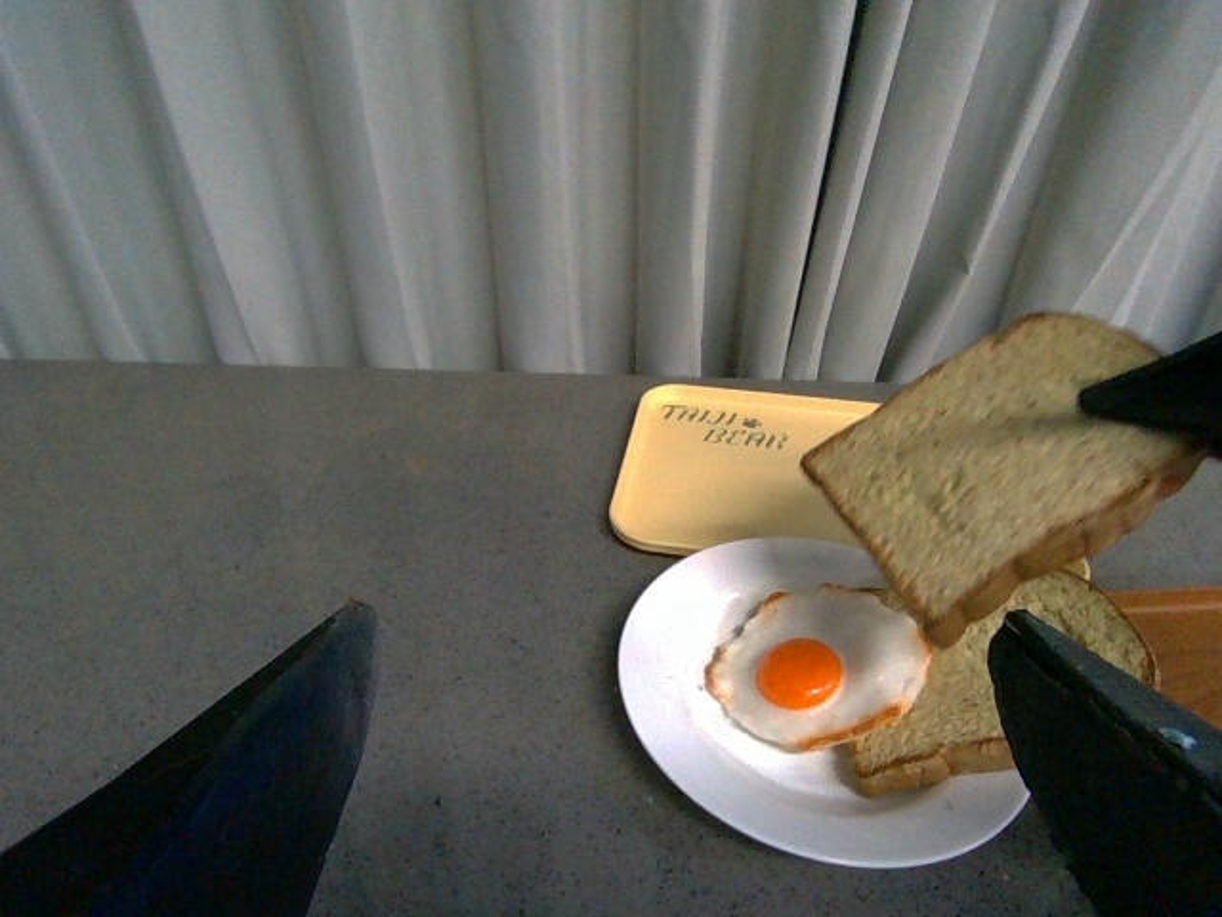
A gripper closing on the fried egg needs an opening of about 90 mm.
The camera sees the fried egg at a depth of 374 mm.
